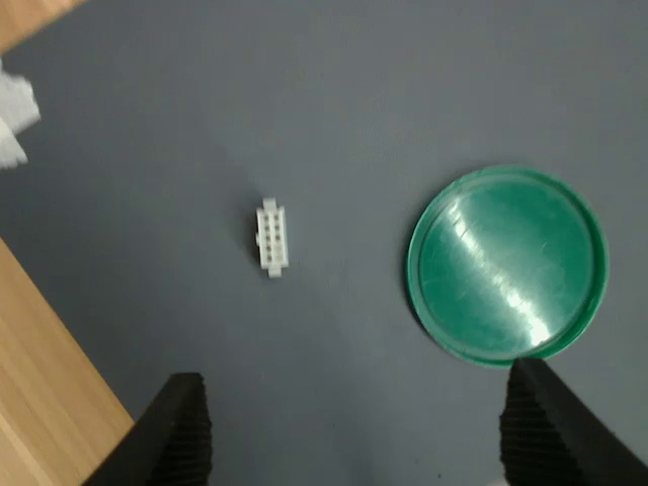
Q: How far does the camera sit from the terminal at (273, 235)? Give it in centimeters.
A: 24.4 cm or so.
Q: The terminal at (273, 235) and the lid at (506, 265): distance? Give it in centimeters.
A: Somewhere around 10.3 cm.
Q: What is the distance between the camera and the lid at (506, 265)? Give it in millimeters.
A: About 268 mm from the camera.
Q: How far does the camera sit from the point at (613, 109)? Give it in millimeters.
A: Approximately 271 mm.
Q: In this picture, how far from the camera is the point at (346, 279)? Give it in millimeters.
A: 266 mm.
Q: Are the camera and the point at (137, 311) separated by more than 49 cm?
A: no
